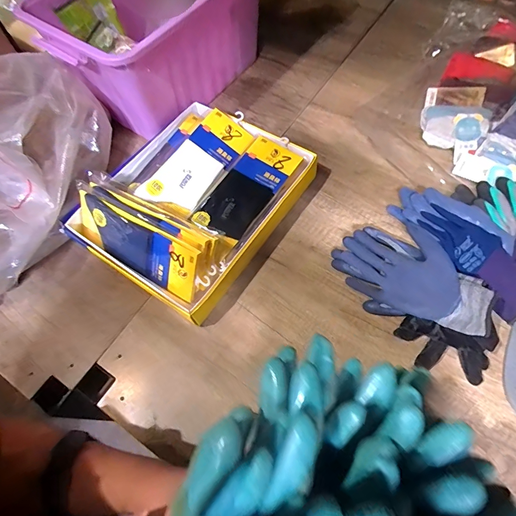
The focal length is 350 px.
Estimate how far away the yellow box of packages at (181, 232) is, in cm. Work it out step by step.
Opposite edges: (248, 122), (128, 279)
True span ≈ 33.3 cm
Apparent span = √((248 - 128)² + (279 - 122)²) = 198 px
Distance = focal length · true span / apparent span = 350 · 33.3 / 198 = 58.9 cm
